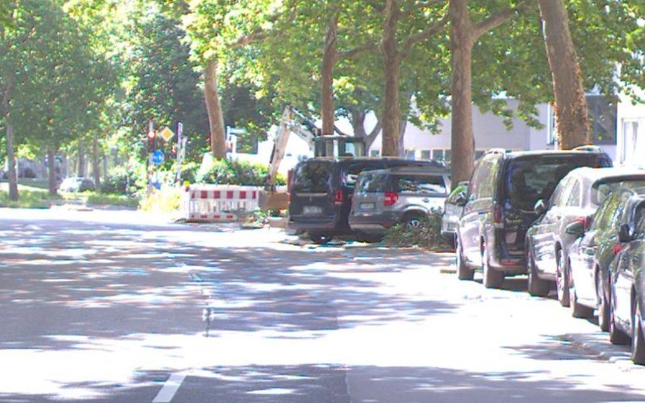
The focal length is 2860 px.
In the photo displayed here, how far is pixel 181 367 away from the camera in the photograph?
23.4m

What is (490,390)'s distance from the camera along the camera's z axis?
20333 mm

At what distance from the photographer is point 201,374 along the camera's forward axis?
22.5 meters

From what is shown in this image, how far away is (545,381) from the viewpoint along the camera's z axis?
69.2 feet

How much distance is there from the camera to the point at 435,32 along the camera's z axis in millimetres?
73798

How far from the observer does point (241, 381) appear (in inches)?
847
